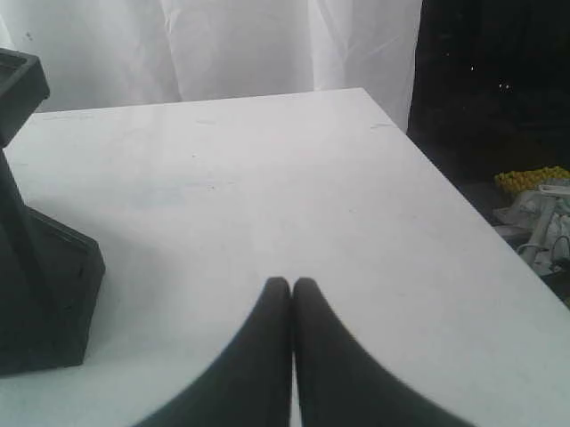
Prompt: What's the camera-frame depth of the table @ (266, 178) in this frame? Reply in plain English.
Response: The table @ (266, 178) has a depth from the camera of 495 mm.

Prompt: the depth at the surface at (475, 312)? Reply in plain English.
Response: Judging by eye, the surface at (475, 312) is 318 mm from the camera.

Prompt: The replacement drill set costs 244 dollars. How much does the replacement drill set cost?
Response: The replacement drill set costs 244 dollars.

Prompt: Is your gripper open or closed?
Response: Your question is about my gripper, and it is closed.

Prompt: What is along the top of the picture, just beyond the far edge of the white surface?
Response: It is a pale, wrinkled sheet hanging like a curtain.

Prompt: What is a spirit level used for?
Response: A spirit level is used to check whether a surface is perfectly horizontal or vertical.

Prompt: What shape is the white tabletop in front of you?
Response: Rectangular

